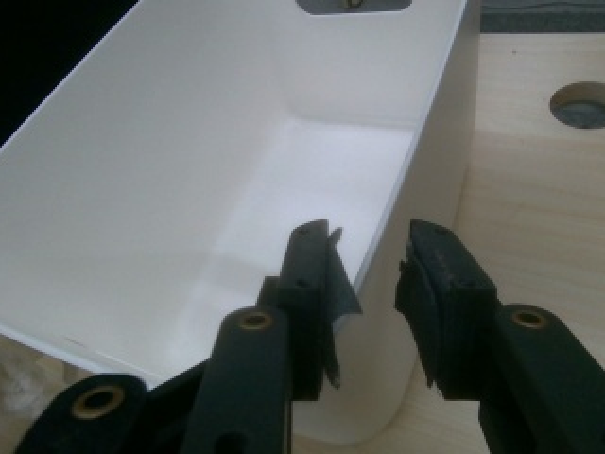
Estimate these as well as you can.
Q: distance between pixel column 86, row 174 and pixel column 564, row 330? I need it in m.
0.236 m
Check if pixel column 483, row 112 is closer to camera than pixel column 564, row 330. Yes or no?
no
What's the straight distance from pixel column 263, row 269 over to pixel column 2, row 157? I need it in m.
0.151 m
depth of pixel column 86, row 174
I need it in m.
0.232 m
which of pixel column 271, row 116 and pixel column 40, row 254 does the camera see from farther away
pixel column 271, row 116
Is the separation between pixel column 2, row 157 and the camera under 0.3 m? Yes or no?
yes
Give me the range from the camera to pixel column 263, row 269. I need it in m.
0.280 m
